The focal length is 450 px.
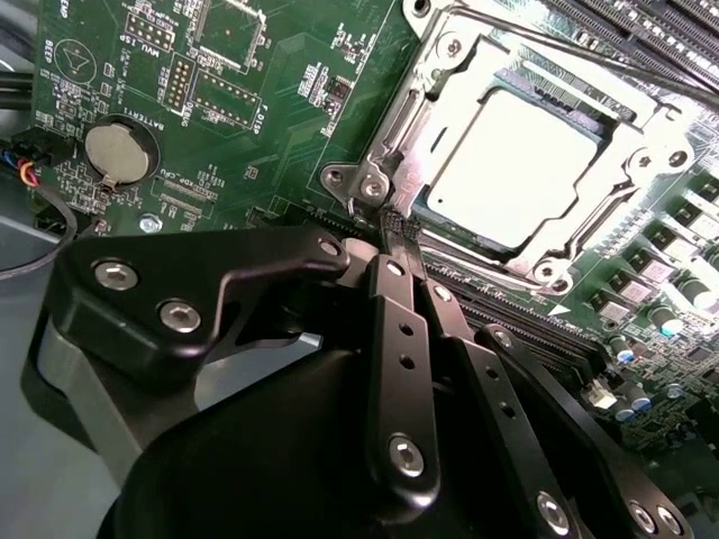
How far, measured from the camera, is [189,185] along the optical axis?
0.506ft

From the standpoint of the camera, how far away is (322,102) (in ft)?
0.446

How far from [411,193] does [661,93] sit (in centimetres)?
7.7

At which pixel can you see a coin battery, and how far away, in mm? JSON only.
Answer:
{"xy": [118, 153], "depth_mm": 142}

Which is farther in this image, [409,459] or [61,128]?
[61,128]

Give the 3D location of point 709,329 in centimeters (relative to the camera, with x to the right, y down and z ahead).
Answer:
(14.3, 2.5, 17.9)

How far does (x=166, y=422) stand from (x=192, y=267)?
0.028 metres

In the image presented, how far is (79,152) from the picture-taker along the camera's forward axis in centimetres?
14.9

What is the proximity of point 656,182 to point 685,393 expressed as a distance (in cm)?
11.4

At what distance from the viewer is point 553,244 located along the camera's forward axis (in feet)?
0.501

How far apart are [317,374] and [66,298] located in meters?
0.042

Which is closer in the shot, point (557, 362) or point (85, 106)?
point (85, 106)

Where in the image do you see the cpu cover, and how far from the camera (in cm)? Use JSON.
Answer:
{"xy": [451, 81], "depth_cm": 12.3}

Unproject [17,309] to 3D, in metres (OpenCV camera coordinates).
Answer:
(-0.104, 0.013, 0.134)

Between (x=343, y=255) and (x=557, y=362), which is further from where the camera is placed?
(x=557, y=362)

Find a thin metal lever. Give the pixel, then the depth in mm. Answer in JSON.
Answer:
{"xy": [393, 134], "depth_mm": 134}

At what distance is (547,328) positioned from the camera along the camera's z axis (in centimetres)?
17.9

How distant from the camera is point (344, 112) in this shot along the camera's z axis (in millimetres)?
137

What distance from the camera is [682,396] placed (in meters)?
0.200

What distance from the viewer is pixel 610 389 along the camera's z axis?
17.9 centimetres
